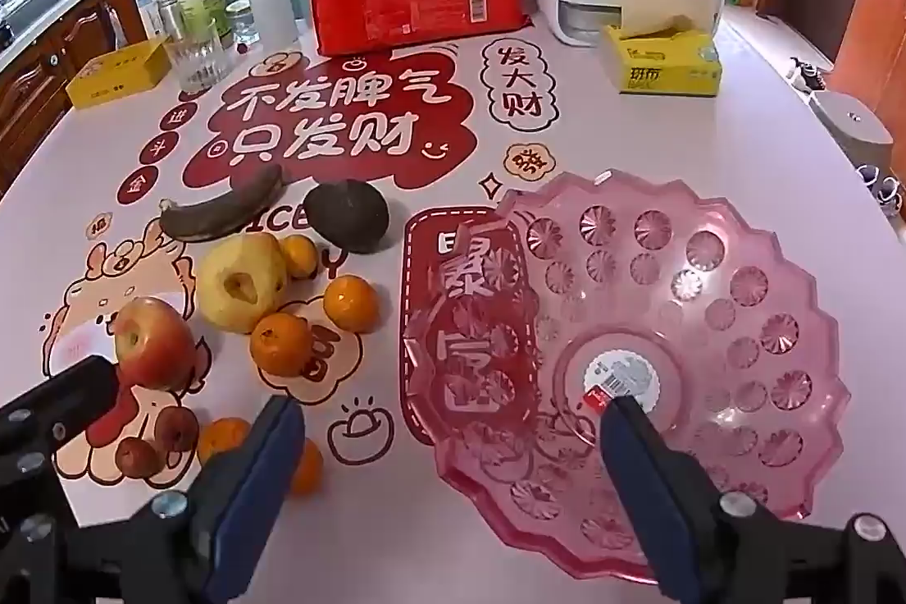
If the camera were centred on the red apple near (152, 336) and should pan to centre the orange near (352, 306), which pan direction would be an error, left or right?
left
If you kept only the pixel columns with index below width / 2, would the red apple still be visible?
yes
